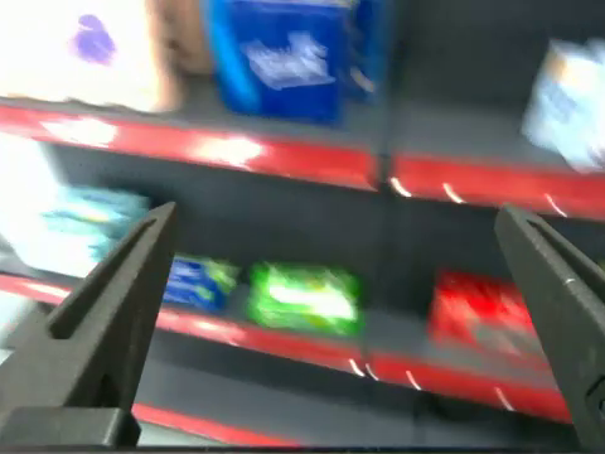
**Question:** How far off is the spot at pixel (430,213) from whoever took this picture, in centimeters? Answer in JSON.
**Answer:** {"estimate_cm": 84.4}

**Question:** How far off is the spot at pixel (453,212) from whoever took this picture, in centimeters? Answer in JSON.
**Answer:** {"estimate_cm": 83.1}

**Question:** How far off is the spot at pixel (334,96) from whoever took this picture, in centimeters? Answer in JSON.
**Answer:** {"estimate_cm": 48.7}

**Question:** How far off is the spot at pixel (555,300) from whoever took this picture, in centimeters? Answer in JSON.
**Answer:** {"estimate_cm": 8.9}

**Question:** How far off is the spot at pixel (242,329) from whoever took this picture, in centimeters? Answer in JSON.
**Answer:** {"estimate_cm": 75.3}

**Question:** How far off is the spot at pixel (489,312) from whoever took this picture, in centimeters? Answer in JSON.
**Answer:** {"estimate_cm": 63.9}

